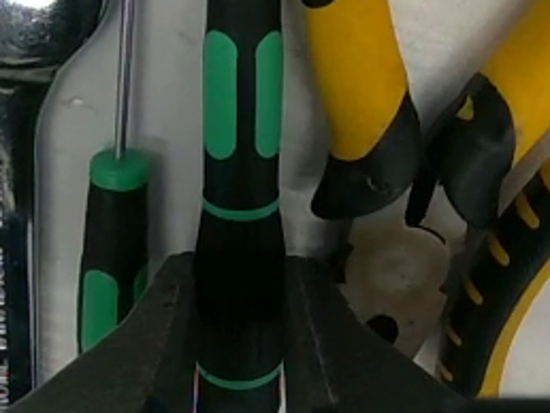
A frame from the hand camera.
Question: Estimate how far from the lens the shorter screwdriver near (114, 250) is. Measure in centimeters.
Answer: 14.5 cm

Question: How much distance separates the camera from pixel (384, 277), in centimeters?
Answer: 15.1 cm

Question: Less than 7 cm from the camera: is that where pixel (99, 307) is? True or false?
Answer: false

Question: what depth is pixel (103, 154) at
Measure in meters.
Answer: 0.141 m

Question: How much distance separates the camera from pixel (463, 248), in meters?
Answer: 0.152 m

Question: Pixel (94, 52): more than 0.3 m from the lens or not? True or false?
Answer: false

